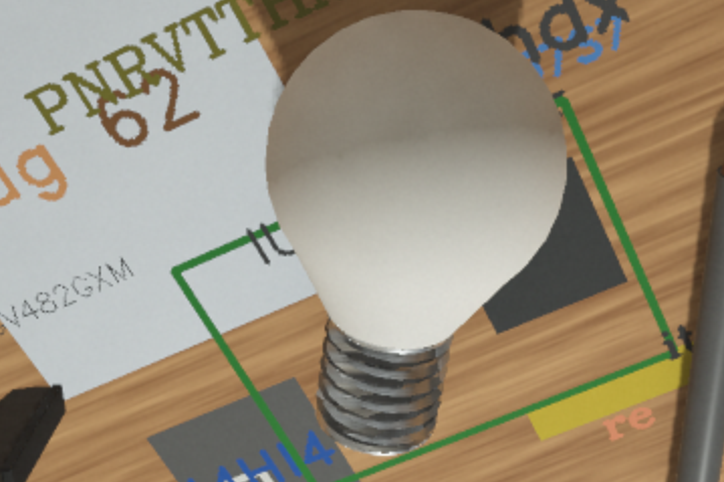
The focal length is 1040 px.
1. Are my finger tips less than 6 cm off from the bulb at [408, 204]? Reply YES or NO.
YES
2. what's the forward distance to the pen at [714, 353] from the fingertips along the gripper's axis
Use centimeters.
9.0 cm
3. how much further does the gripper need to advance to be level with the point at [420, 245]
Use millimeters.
41 mm
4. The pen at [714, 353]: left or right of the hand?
right
